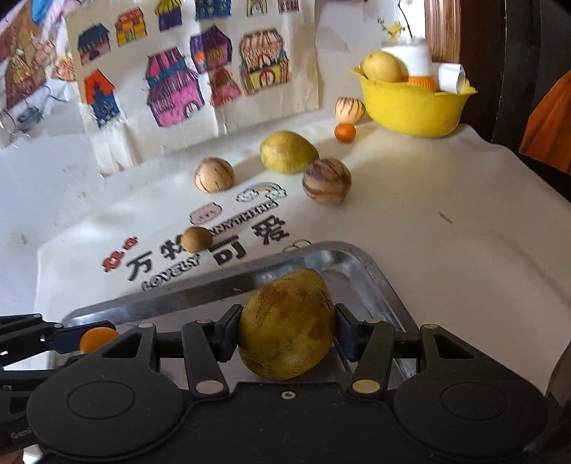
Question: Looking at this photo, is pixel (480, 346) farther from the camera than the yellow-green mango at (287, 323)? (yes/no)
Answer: Yes

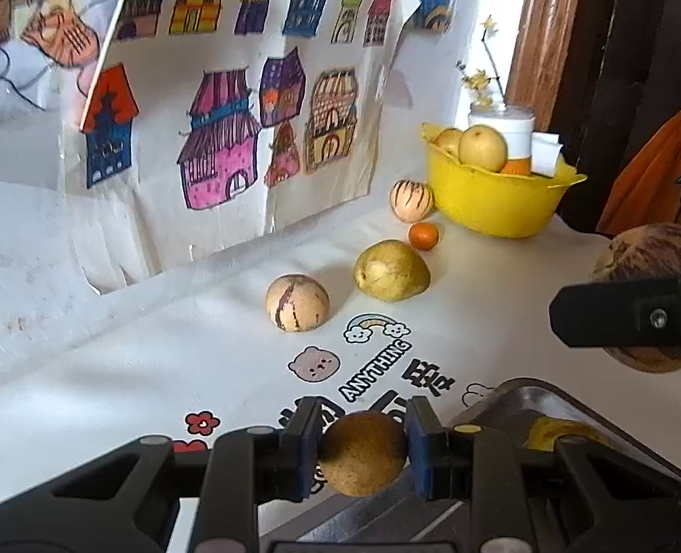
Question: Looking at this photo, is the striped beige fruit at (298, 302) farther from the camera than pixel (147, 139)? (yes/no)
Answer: Yes

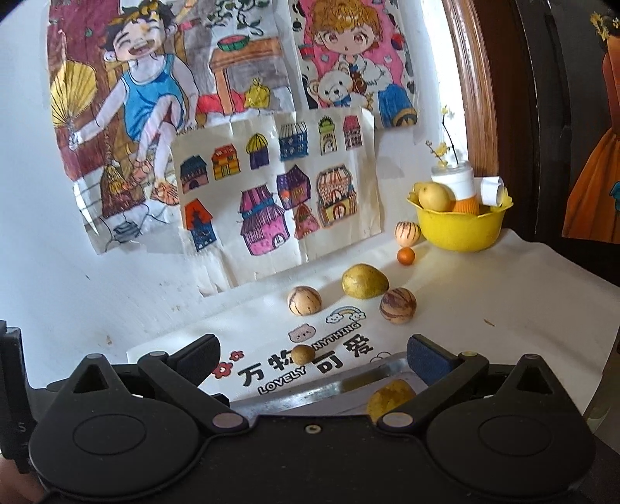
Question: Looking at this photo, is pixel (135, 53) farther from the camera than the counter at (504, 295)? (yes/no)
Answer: No

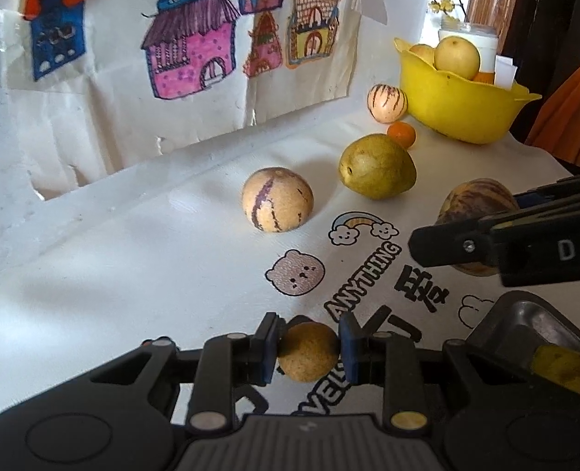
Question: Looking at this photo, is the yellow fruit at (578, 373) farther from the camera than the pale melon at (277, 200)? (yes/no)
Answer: No

